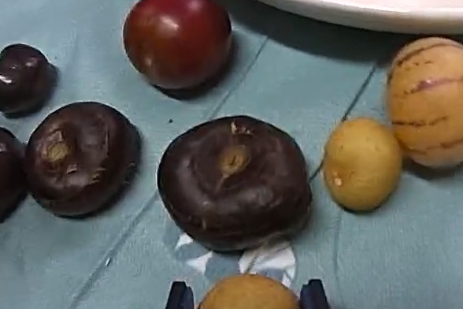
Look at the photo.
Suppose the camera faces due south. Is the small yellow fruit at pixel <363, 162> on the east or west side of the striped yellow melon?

east

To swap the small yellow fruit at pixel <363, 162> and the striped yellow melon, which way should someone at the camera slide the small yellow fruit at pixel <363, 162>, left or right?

right

